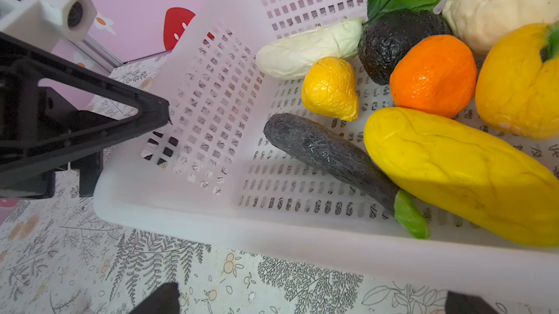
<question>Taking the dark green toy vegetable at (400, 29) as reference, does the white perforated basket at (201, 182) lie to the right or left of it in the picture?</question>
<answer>left</answer>
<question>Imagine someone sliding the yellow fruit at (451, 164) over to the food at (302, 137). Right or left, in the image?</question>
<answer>left</answer>
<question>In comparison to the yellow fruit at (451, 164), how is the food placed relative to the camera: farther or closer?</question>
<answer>farther</answer>
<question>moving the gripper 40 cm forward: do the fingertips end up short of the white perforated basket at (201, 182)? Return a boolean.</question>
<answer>false</answer>
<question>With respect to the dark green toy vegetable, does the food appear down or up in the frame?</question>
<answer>down</answer>
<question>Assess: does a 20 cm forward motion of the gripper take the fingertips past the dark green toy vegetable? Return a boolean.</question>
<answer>true</answer>
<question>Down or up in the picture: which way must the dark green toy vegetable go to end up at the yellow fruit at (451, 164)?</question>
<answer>down</answer>
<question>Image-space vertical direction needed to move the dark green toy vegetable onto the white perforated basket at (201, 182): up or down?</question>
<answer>down</answer>
